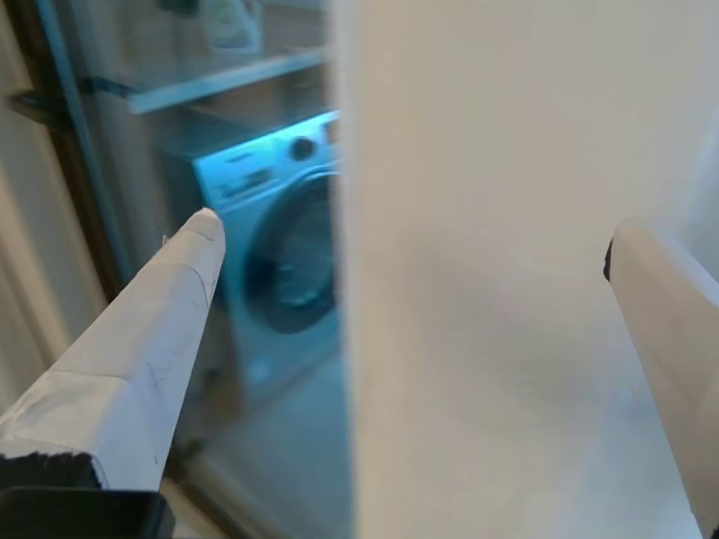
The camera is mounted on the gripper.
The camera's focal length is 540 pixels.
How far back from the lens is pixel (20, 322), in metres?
~1.229 metres
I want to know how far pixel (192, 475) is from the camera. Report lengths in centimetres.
~134.4 centimetres
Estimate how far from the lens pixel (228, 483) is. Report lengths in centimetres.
~137.7 centimetres
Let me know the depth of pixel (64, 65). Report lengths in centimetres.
~80.0 centimetres
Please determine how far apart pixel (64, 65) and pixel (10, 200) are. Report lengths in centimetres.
~25.7 centimetres
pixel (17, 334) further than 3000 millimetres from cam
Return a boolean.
false
